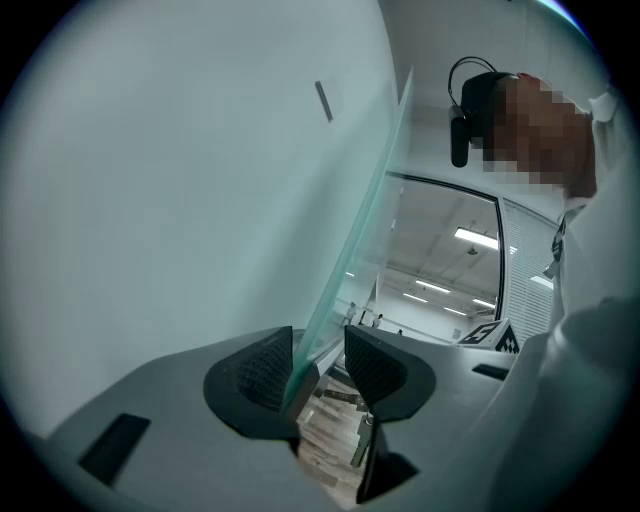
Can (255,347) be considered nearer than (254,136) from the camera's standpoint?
Yes

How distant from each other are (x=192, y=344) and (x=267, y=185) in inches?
9.37

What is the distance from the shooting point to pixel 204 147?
4.15 inches

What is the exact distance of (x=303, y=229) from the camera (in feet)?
0.950

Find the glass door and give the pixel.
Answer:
[364,209]

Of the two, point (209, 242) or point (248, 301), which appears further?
point (248, 301)

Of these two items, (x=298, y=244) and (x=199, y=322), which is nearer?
(x=199, y=322)

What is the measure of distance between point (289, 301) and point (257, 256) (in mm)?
155

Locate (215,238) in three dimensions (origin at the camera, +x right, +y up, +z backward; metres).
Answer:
(-0.118, 0.019, -0.150)

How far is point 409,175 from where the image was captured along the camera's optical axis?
3.921 feet

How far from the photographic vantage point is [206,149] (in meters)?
0.108

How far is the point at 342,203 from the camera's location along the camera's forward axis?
39.8 cm

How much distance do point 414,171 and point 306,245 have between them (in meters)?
1.465

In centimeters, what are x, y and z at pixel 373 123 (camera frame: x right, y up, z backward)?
(18.4, 45.8, -40.8)

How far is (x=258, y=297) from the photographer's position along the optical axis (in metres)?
0.238

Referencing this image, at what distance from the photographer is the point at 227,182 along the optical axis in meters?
0.141

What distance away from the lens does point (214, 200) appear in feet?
0.446

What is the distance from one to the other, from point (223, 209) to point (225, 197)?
14 millimetres
